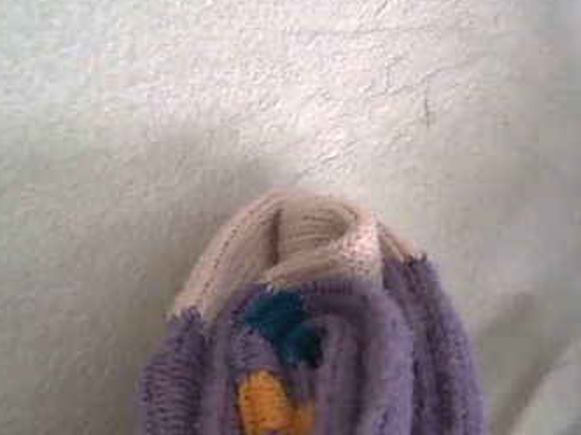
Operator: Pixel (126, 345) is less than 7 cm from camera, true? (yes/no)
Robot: No
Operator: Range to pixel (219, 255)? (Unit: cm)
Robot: I'd estimate 9.3 cm.
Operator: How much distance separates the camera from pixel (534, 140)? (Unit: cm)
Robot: About 17.7 cm.
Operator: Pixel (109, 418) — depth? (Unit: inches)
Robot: Maybe 3.8 in.
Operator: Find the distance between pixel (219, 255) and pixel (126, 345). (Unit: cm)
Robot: About 2.1 cm, straight-line.
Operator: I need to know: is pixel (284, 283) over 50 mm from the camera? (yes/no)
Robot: Yes
